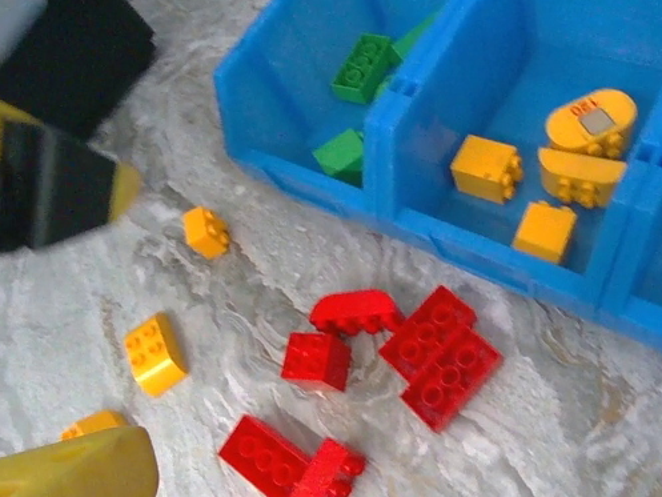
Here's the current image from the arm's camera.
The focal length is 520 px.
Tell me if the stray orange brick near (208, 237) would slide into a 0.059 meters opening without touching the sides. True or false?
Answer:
true
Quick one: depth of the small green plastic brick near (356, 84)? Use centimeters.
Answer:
The camera is 46.6 centimeters from the small green plastic brick near (356, 84).
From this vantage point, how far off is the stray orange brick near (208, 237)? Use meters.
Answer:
Somewhere near 0.425 meters.
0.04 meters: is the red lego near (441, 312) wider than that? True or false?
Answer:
false
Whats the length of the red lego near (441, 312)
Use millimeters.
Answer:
Approximately 63 millimeters.
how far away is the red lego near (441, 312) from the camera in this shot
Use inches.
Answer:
Its depth is about 13.9 inches.
